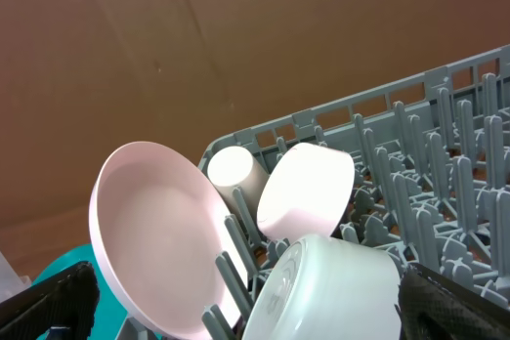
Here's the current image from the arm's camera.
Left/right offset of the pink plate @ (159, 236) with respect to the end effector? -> left: 0.084 metres
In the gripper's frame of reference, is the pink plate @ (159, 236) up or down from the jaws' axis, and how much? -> down: 0.116 metres
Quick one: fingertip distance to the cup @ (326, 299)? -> 0.114 metres
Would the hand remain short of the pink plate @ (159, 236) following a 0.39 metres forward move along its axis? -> no
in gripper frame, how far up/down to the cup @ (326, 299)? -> down: 0.081 metres
